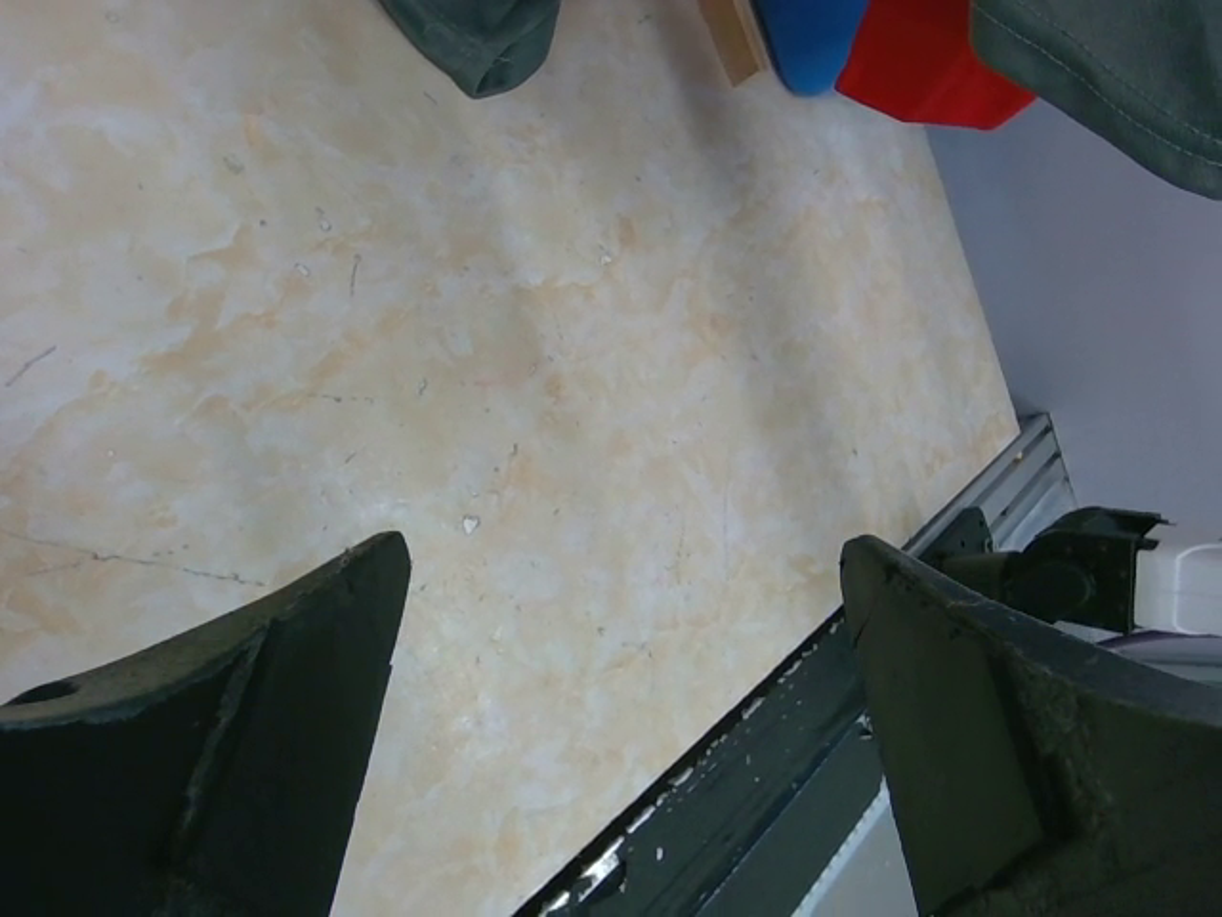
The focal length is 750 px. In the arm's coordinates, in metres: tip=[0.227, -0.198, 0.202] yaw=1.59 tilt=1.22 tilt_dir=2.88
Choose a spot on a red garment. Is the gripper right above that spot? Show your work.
Red garment: pixel (913, 67)
Going straight down, the gripper lands at: (338, 604)
Error right in the picture ~ 0.145 m
Error up in the picture ~ 0.202 m
Picture right, in the arm's axes = (cos(yaw), sin(yaw)) = (cos(1.59), sin(1.59)) = (-0.019, 1.000)
Picture up, in the arm's axes = (-sin(yaw), cos(yaw)) = (-1.000, -0.019)
Move = error right * picture right + error up * picture up = 0.145 * (-0.019, 1.000) + 0.202 * (-1.000, -0.019) = (-0.205, 0.141) m
New position = tip + move = (0.227, -0.198) + (-0.205, 0.141) = (0.022, -0.057) m
Distance to move = sqrt((-0.205)**2 + 0.141**2) = 0.249 m
Lined up (within 0.02 m)? 0.249 >= 0.02, so no
